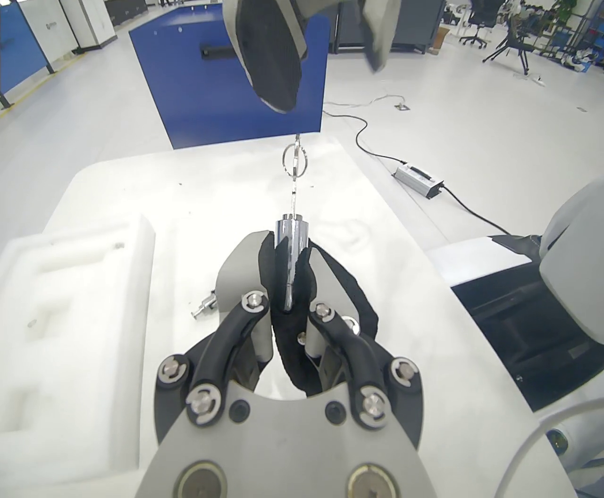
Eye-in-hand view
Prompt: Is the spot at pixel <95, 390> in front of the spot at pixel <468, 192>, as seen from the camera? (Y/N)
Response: Y

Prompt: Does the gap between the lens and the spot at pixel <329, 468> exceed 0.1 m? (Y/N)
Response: N

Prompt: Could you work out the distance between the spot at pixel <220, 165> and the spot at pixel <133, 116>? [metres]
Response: 2.31

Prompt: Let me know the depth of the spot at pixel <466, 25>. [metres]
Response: 4.17

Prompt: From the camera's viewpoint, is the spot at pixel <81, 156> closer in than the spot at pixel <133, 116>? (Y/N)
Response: Y

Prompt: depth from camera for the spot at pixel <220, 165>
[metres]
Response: 0.47

